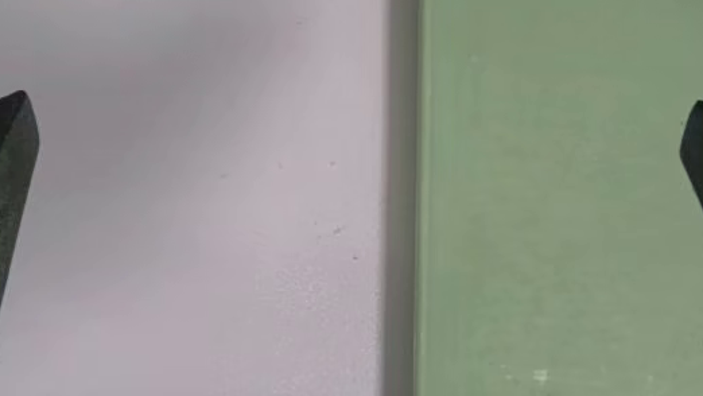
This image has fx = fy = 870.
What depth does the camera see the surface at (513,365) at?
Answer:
26 centimeters
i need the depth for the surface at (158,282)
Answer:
25 centimeters
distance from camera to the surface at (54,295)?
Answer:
24 centimeters
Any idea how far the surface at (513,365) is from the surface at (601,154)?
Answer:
7 centimeters
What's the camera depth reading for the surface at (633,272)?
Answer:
26 centimeters
